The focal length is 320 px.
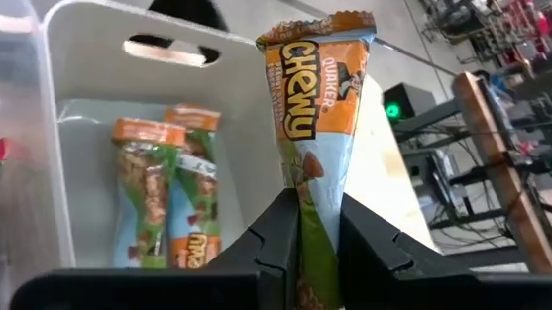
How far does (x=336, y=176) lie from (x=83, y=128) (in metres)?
0.173

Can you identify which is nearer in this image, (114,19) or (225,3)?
(114,19)

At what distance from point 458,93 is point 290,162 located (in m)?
1.270

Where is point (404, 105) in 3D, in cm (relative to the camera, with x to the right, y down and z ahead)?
(67.5, -26.0, 164.6)

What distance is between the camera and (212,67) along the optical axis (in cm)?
21.4

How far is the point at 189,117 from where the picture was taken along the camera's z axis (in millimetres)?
230

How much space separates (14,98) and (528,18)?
501.9 cm

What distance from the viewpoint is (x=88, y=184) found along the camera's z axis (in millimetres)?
189

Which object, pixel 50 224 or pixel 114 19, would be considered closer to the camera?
pixel 50 224

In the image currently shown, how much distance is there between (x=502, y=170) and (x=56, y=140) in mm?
1264

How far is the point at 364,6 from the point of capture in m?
3.014

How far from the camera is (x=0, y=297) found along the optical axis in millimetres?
140

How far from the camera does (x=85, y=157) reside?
193mm

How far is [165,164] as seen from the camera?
0.199m

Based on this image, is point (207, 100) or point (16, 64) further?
point (207, 100)

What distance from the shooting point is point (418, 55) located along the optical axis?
358.6 cm

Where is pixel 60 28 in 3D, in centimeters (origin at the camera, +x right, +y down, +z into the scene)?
(-9.1, -5.4, 13.8)

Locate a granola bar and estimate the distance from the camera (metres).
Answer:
[311, 99], 0.092 metres
